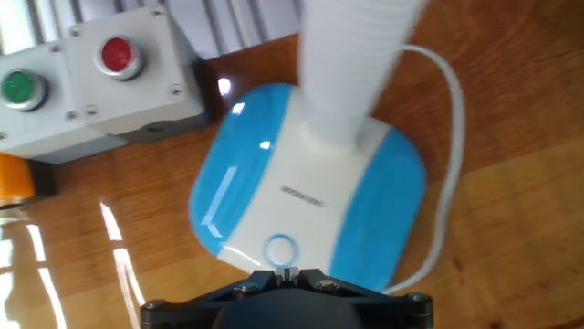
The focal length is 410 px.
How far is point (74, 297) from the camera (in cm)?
34.7
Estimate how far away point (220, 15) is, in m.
0.376
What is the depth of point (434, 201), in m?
0.348
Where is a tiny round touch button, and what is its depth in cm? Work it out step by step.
Pixel: (280, 248)
Edge pixels: (265, 250), (297, 250)
Apparent span = 297 - 265 = 32 px
True span ≈ 2.5 cm
Depth = focal length * true span / apparent span = 410 * 2.5 / 32 = 32.0 cm
